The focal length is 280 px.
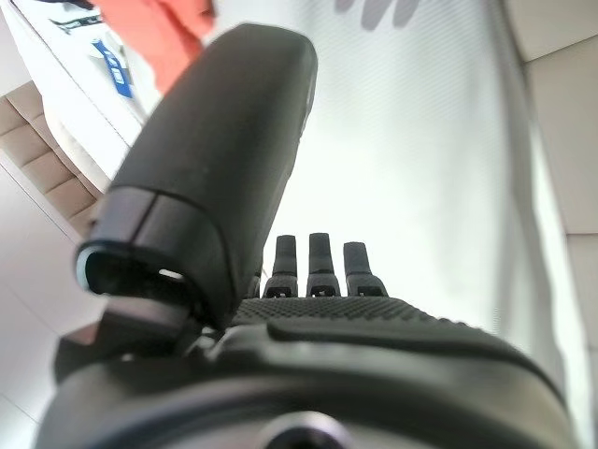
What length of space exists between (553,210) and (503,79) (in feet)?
0.642

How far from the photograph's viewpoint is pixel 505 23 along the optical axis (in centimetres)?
27.2

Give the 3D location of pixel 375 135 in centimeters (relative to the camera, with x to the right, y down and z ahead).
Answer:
(9.5, -8.5, 27.7)

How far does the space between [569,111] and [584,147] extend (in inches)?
1.79

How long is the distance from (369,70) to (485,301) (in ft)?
0.924

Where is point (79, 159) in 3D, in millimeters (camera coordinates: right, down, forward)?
(-875, -279, 1267)

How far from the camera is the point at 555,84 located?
0.289 metres

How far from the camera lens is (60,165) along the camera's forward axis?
134.0cm

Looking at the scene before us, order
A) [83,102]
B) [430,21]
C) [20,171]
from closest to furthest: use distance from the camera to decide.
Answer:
[430,21] < [83,102] < [20,171]

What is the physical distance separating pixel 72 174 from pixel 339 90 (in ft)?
5.031

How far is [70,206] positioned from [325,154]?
1.500 metres

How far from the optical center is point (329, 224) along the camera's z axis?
36.9 centimetres

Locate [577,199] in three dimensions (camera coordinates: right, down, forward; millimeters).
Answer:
(360, -27, 337)

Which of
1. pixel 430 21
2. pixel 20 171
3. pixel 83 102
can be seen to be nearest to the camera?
pixel 430 21

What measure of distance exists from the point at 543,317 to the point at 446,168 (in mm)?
306

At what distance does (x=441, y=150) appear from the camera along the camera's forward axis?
0.887 feet

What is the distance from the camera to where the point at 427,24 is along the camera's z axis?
0.237 meters

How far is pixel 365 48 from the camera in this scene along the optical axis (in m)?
0.246

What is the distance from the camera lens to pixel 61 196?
1.347 m

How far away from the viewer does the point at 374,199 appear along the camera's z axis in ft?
1.021

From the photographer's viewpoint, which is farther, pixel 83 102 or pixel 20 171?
pixel 20 171

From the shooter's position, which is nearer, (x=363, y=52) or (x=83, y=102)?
(x=363, y=52)

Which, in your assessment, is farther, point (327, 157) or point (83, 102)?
point (83, 102)
